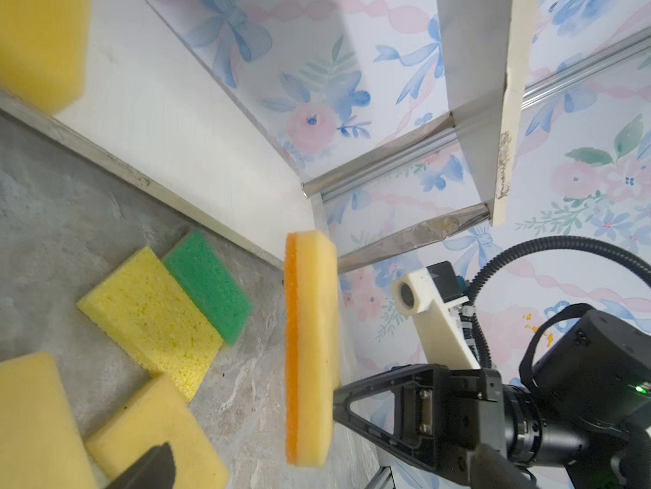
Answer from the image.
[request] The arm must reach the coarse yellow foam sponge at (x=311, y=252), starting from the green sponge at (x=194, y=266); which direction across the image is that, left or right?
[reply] right
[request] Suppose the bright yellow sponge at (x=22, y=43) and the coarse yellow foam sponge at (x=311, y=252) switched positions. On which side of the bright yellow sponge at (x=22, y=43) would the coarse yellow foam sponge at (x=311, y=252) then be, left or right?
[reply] left
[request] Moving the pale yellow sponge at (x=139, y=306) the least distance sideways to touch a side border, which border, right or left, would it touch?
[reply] left
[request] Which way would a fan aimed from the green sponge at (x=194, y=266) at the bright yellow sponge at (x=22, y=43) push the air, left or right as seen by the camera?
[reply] left
